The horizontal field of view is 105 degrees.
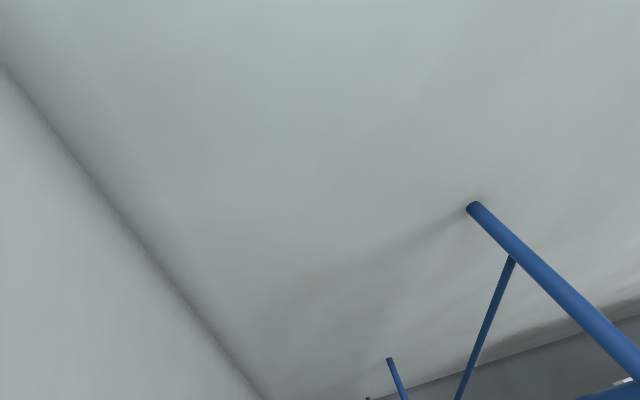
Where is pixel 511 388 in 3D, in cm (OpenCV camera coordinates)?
(104.7, 103.1, 134.3)

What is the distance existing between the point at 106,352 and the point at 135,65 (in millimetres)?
216

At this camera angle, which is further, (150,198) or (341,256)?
(341,256)

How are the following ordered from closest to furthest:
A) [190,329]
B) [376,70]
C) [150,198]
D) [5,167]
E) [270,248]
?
[5,167] → [376,70] → [150,198] → [270,248] → [190,329]

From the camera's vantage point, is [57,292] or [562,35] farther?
[562,35]

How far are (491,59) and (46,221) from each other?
14.51 inches

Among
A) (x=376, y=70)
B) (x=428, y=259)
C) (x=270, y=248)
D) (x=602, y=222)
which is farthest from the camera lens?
(x=602, y=222)

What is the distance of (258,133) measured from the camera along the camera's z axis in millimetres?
215

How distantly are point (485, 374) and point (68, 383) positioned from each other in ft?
6.130

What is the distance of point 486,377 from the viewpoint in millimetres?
1381

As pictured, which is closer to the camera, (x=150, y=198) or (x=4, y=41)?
(x=4, y=41)

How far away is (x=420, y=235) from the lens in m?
0.383

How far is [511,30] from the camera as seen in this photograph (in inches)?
8.25

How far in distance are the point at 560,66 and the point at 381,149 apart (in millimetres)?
192

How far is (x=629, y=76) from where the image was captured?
0.899ft

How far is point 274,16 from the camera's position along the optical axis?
16.5cm

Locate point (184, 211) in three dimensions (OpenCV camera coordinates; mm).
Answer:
(-138, 12, 250)

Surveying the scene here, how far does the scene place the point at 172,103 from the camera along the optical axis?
184 mm

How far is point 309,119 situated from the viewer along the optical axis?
0.715ft

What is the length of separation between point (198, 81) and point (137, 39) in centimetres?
3.9

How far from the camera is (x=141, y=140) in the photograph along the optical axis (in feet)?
0.644

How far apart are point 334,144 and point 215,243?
18.0 centimetres

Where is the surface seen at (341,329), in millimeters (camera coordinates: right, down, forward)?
(49, 294, 558)
